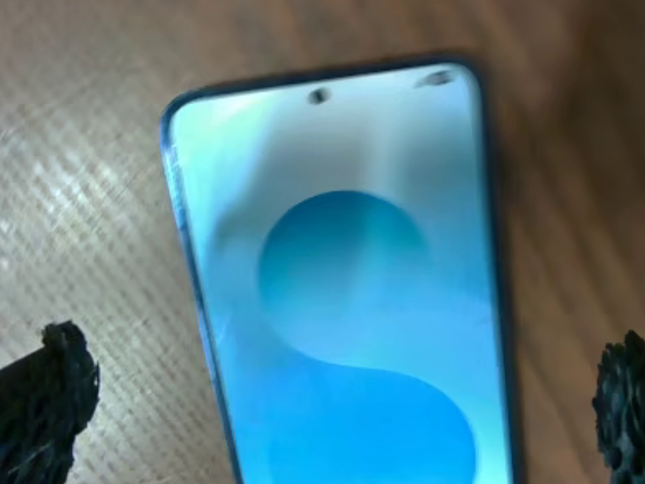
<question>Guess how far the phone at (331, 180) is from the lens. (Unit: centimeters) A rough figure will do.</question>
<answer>13 cm</answer>
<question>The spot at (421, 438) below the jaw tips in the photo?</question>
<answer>yes</answer>
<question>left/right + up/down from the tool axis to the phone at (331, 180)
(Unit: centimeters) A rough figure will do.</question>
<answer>0 cm to the left, then 2 cm up</answer>
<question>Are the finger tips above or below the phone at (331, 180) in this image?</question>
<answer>below</answer>
